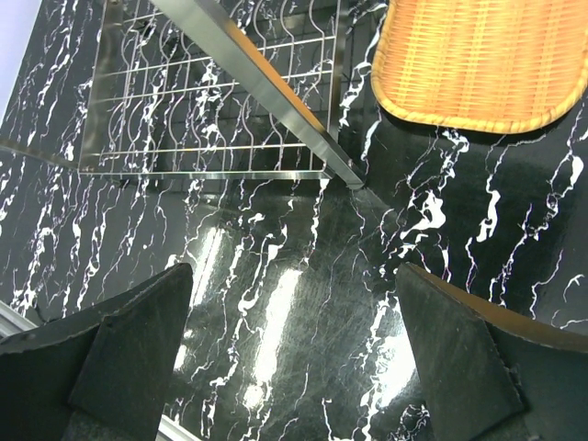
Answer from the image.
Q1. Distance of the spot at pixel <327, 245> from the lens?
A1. About 414 mm from the camera.

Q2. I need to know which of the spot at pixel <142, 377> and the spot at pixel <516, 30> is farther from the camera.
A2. Probably the spot at pixel <516, 30>.

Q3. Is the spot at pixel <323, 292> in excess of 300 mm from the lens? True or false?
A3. true

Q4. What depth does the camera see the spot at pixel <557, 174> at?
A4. 333 mm from the camera.

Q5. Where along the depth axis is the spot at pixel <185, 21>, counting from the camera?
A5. It's roughly 154 mm from the lens.

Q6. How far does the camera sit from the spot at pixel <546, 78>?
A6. 334 mm, roughly.

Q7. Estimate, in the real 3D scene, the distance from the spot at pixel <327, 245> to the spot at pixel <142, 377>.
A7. I'd say 322 mm.

